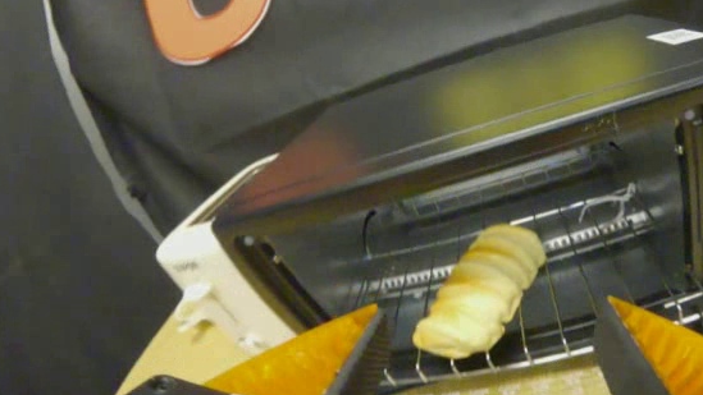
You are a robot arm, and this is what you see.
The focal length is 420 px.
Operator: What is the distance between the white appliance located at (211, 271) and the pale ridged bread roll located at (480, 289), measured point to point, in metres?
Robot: About 0.224 m apart.
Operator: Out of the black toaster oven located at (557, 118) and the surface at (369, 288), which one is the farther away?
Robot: Looks like the surface at (369, 288).
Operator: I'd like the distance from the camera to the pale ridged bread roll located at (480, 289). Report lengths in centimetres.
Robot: It's roughly 20.8 cm from the lens.
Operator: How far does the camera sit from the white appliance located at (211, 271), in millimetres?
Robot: That's 333 mm.
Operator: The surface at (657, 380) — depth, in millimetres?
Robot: The depth is 73 mm.
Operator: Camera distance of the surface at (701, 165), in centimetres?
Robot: I'd say 14.1 cm.
